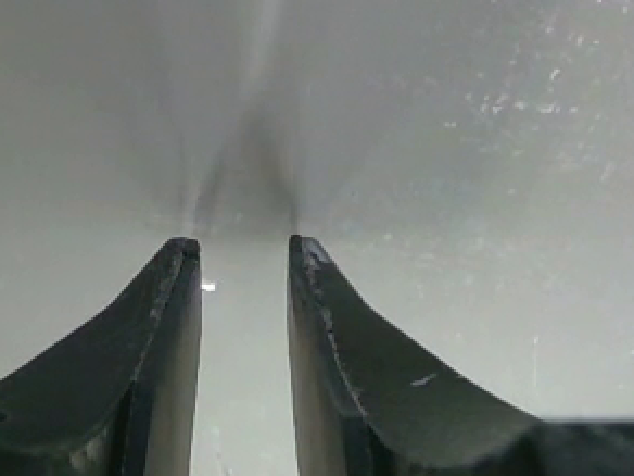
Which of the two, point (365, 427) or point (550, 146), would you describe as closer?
point (365, 427)

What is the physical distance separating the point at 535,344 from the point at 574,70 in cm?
6.3

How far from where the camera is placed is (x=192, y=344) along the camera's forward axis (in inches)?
5.07

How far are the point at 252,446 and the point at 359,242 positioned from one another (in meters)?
0.064

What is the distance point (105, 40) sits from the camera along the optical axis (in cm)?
13.1

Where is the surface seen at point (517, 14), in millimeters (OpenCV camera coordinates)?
(31, -35, 131)

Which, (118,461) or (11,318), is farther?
(11,318)

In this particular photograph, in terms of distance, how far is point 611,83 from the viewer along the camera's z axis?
14.0 cm

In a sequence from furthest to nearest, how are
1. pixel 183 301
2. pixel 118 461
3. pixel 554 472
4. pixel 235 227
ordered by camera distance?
1. pixel 235 227
2. pixel 183 301
3. pixel 118 461
4. pixel 554 472

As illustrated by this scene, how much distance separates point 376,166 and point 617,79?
0.041 meters

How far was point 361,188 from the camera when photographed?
0.152 m

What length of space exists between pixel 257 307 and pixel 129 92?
0.175ft

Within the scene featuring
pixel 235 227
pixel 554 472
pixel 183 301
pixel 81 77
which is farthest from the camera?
pixel 235 227

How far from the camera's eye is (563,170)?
151 millimetres

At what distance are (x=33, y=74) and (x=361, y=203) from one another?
0.201 ft

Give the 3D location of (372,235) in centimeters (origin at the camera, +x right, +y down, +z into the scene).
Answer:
(1.0, -0.1, 15.9)

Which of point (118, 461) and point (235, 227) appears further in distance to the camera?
point (235, 227)

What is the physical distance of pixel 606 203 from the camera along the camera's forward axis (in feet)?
0.513

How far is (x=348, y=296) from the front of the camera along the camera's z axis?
115 millimetres

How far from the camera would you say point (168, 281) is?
0.389 ft

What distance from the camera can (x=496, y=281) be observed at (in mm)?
167

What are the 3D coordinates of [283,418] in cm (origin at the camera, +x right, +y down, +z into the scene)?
(-0.8, 3.9, 19.1)

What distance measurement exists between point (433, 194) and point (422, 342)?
0.037 m
